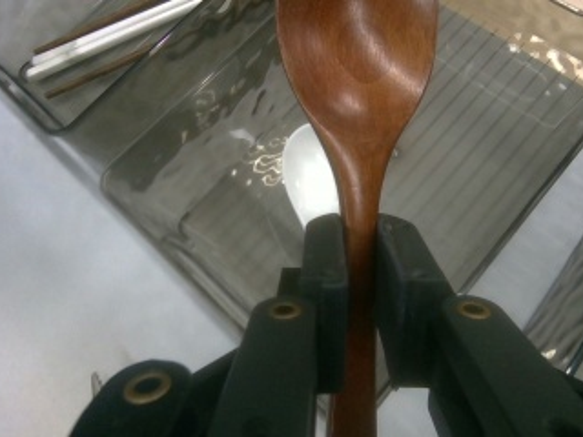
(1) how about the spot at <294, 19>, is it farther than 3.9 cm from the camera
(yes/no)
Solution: yes
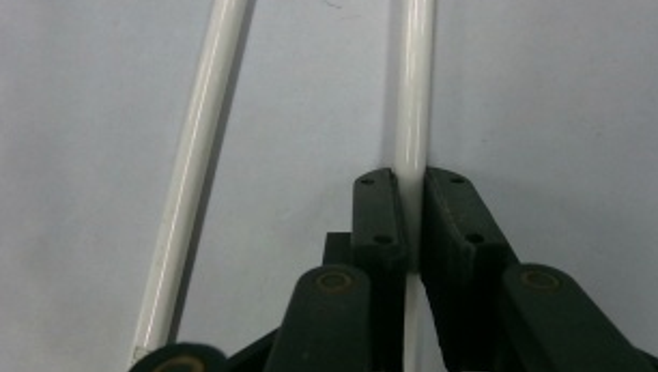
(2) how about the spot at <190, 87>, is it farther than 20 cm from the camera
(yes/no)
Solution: no
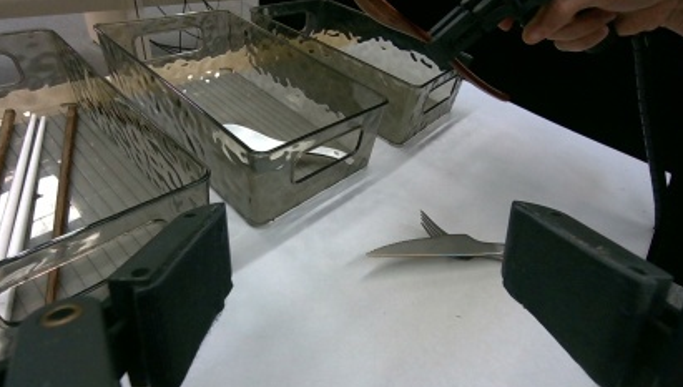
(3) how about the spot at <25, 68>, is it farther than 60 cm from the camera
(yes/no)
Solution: no
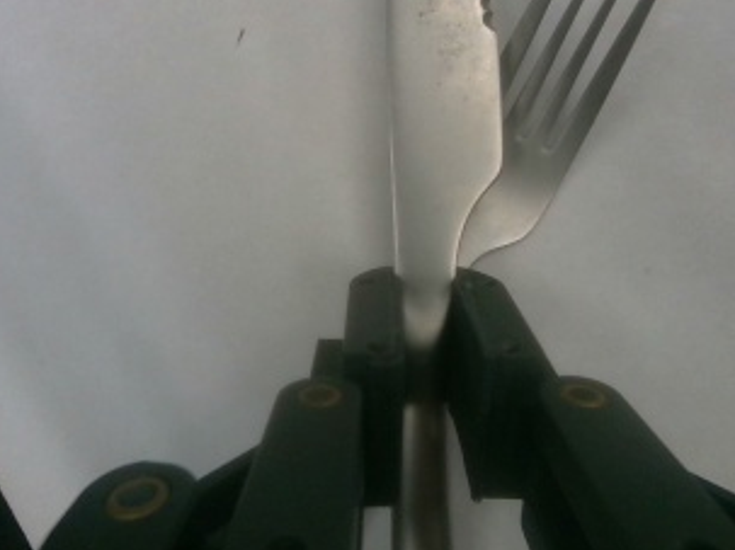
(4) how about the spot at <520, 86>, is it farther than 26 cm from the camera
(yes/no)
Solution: no
